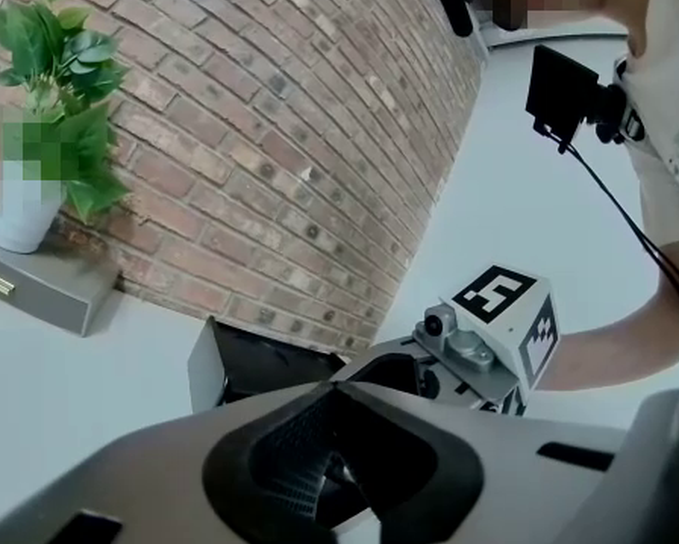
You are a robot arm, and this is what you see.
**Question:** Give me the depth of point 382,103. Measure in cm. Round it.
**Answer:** 59 cm

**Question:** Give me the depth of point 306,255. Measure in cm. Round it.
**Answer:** 57 cm

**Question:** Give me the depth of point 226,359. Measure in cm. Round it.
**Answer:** 22 cm

